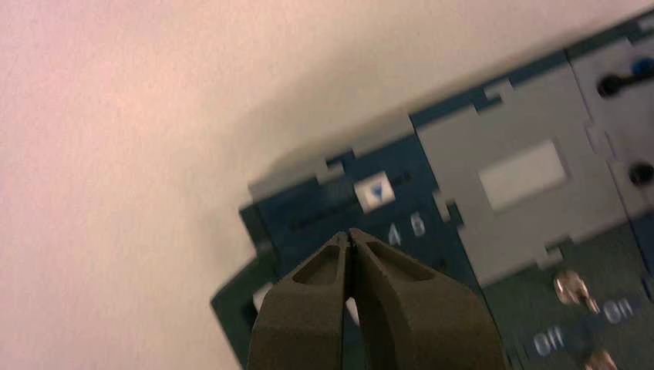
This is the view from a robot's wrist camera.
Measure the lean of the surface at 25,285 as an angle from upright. ~90 degrees
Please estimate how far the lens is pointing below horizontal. ~86 degrees
